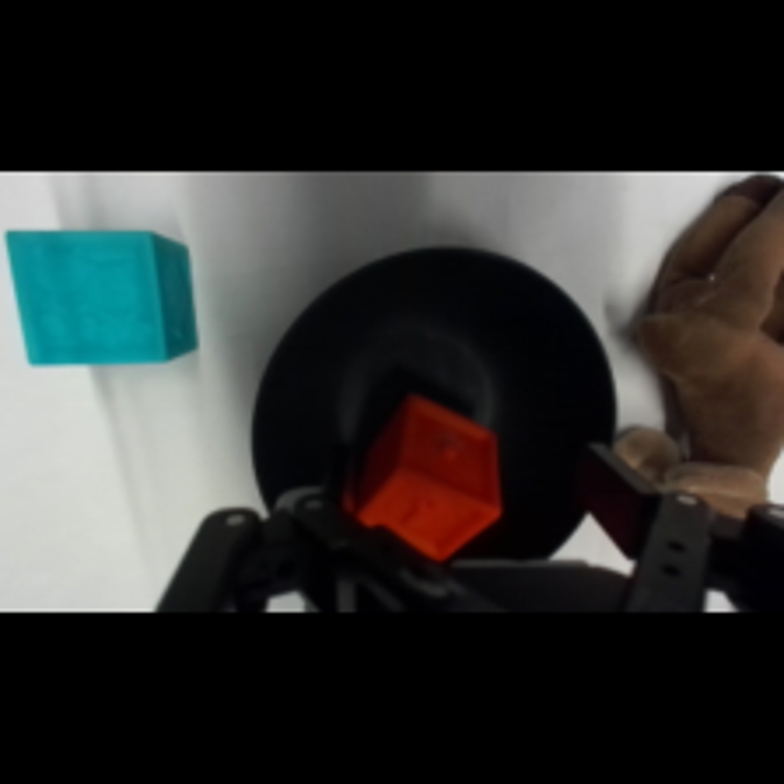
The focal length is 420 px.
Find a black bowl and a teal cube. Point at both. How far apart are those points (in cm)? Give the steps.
Black bowl: pixel (488, 337), depth ≈ 25.2 cm
Teal cube: pixel (85, 299), depth ≈ 18.8 cm
Gap across the image ≈ 19.3 cm
Depth gap = 25.2 − 18.8 = 6.4 cm
Total distance = √(gap across the image² + depth gap²) = √(19.3² + 6.4²) = 20.3 cm
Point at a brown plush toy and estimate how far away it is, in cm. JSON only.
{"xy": [715, 323], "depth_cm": 22.2}
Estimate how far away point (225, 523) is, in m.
0.099
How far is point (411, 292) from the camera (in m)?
0.230
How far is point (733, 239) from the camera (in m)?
0.232
